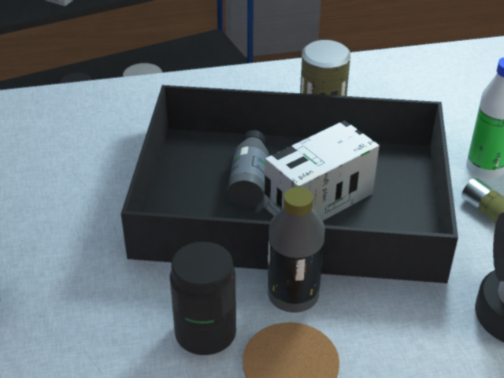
1. Which one's nearer, the jar at (203, 298) or the bottle at (248, 171)?
Between the jar at (203, 298) and the bottle at (248, 171), the one that comes first in depth is the jar.
2. Report the depth value at the box at (324, 170).
The box at (324, 170) appears at a camera distance of 99.0 centimeters.
3. Which one is closer to the lens, the spot at pixel (482, 227) or the spot at pixel (266, 338), in this image?
From the camera's viewpoint, the closer of the spot at pixel (482, 227) and the spot at pixel (266, 338) is the spot at pixel (266, 338).
4. Let me know the depth of the battery at (483, 198).
As far as I can tell, the battery at (483, 198) is 103.7 centimeters from the camera.
